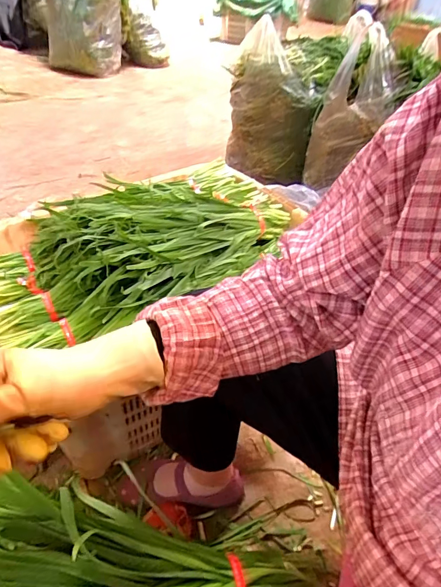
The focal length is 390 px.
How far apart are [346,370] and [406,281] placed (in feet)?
0.73

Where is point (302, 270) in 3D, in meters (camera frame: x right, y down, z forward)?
(0.073, -0.020, 0.346)

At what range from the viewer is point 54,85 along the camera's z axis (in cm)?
228.8

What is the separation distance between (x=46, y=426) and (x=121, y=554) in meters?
0.15

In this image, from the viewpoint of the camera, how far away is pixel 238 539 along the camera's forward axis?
683 mm

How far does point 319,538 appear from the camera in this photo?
0.70 m

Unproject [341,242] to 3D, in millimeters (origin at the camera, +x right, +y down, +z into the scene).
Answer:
(98, -41, 319)

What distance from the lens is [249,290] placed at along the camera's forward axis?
0.38 meters

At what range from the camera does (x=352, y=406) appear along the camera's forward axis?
0.44 metres

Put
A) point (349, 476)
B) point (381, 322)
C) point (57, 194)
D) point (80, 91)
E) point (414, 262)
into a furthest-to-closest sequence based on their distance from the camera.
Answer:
point (80, 91) > point (57, 194) > point (349, 476) > point (381, 322) > point (414, 262)

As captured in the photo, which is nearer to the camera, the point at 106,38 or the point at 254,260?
the point at 254,260

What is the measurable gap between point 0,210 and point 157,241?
1.05m

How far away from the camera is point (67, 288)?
2.162 feet

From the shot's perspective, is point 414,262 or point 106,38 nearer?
point 414,262

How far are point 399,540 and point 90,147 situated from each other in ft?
6.17

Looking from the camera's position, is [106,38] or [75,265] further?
[106,38]

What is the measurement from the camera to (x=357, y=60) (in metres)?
1.05

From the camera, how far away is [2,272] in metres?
0.73

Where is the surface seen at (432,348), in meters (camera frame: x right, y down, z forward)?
(0.148, 0.039, 0.273)

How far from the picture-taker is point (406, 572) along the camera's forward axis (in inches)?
12.09

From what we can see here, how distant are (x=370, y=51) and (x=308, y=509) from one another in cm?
110.0

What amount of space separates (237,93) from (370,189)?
3.818ft

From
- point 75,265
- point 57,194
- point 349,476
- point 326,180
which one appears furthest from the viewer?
point 57,194
